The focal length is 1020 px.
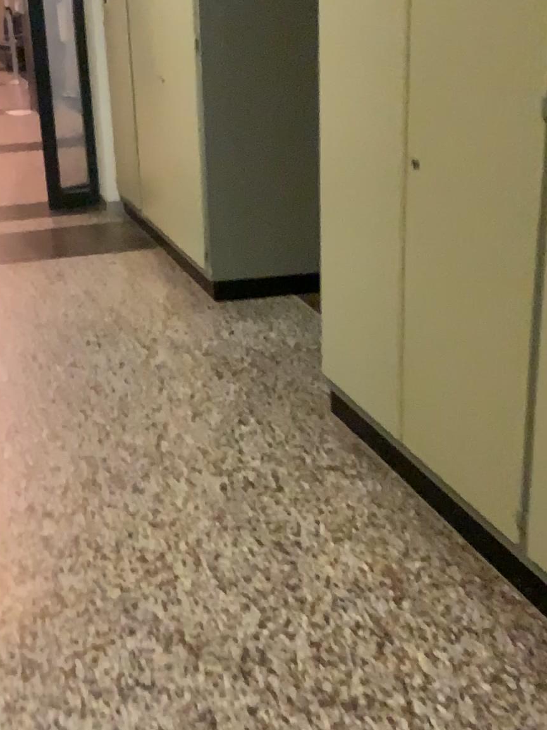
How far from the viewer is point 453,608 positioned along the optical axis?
2419 millimetres

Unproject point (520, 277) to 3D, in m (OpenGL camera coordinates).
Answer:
(0.53, 0.19, -2.19)

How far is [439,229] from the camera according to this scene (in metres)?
2.50

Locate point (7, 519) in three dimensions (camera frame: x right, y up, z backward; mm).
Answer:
(-747, -432, -2870)

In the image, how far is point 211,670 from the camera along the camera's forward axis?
224 cm

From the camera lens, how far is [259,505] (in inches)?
115

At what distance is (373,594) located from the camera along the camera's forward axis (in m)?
2.48

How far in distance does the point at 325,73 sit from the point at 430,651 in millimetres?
1629

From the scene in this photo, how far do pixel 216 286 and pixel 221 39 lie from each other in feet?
3.55

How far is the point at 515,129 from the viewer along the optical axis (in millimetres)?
2115

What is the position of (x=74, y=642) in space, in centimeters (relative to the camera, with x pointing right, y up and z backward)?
(-45, -63, -234)

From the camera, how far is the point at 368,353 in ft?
9.99

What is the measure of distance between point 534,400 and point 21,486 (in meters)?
1.58

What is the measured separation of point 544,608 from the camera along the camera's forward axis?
7.73 feet

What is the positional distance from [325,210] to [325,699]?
1528mm

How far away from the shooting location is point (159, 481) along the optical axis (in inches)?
120

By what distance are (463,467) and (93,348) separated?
1.96m
